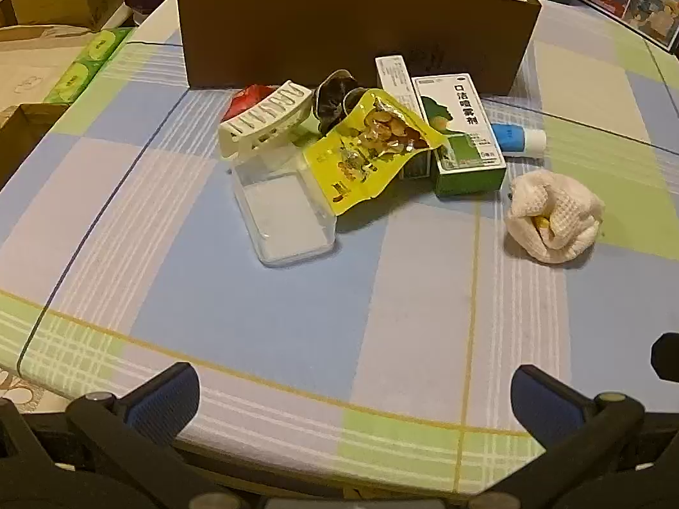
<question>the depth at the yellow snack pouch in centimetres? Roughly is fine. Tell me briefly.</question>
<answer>Depth: 36 centimetres.</answer>
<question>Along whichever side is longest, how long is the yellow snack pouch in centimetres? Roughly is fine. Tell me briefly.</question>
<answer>I make the yellow snack pouch about 10 centimetres.</answer>
